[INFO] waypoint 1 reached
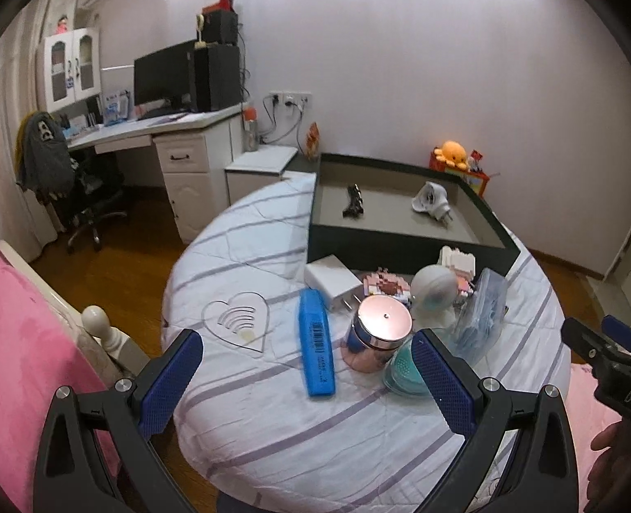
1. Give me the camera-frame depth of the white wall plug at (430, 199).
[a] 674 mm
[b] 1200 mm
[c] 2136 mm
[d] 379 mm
[d] 379 mm
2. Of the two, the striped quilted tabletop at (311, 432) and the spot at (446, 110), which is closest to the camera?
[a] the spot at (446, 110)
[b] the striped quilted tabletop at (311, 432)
[b] the striped quilted tabletop at (311, 432)
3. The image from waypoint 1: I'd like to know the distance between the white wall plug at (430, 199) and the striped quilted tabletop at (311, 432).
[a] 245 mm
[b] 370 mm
[b] 370 mm
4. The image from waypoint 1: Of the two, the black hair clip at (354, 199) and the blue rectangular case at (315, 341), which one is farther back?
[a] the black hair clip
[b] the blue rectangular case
[a] the black hair clip
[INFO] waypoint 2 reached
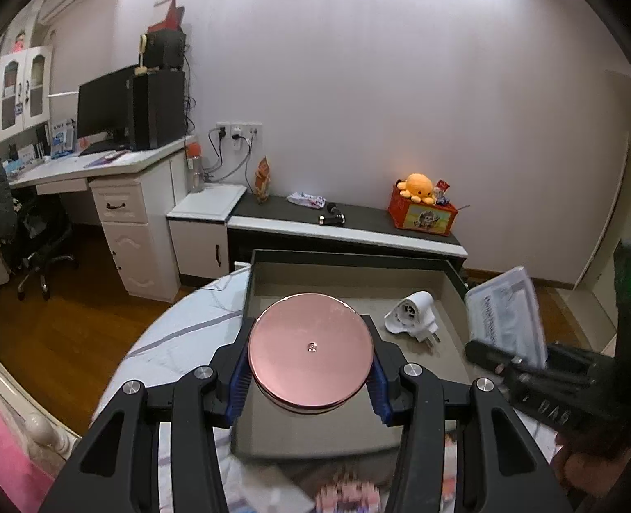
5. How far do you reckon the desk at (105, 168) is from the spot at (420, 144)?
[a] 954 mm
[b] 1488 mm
[b] 1488 mm
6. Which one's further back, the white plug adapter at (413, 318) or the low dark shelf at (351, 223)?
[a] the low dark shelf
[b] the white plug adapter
[a] the low dark shelf
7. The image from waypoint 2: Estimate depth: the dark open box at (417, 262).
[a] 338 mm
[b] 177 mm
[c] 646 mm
[a] 338 mm
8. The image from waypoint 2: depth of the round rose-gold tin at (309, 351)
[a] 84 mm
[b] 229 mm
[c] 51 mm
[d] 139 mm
[a] 84 mm
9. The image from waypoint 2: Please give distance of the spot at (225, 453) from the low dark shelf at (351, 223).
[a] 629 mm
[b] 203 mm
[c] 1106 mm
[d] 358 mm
[c] 1106 mm
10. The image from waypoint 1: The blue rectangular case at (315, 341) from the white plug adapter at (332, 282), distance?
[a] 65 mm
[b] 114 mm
[a] 65 mm
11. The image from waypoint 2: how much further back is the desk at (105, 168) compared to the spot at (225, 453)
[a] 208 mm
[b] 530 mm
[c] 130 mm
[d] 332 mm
[b] 530 mm
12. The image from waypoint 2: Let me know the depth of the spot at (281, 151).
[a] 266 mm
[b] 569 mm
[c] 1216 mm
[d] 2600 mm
[c] 1216 mm
